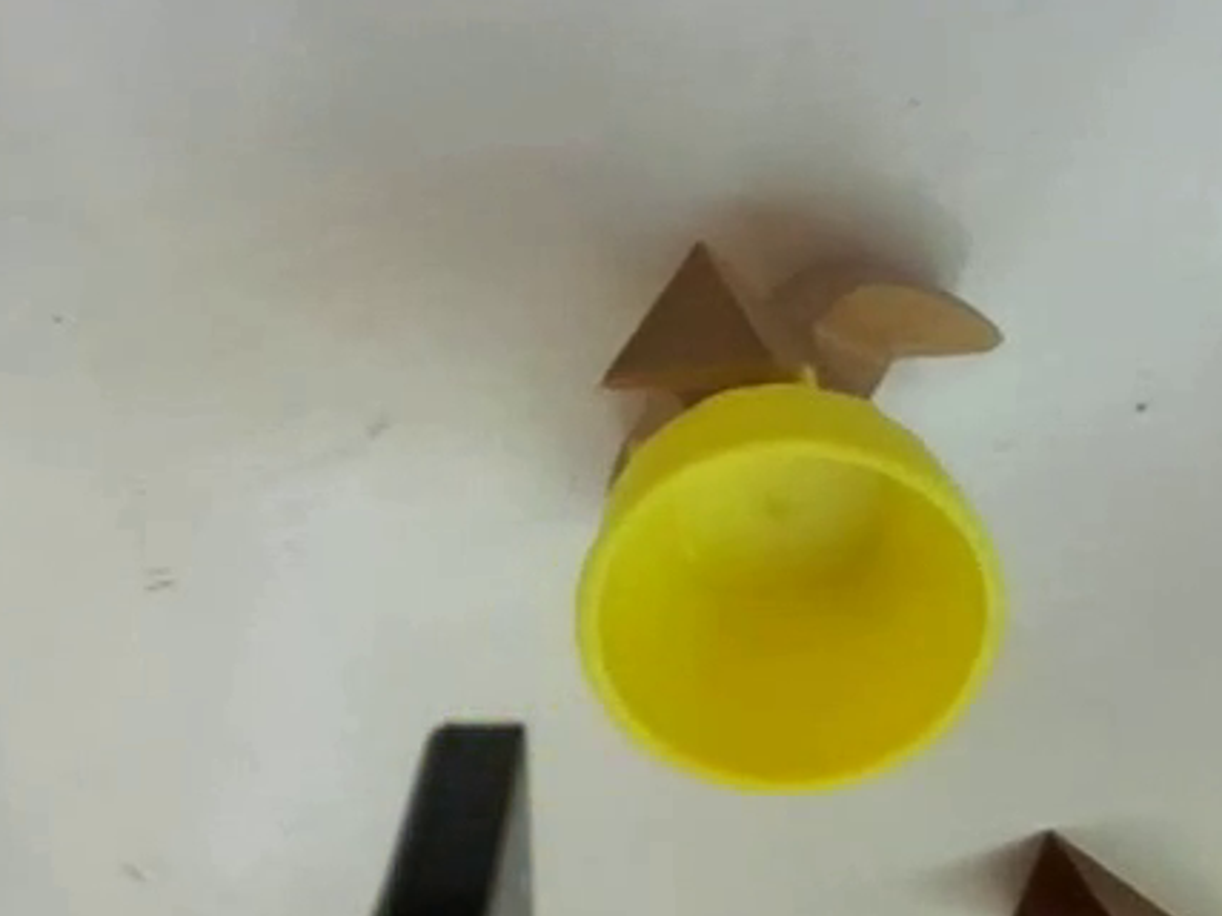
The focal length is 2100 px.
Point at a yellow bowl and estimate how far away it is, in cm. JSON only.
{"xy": [791, 573], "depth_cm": 32.0}
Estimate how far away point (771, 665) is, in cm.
31.3
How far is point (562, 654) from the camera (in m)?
0.39
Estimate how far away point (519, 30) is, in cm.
32.9
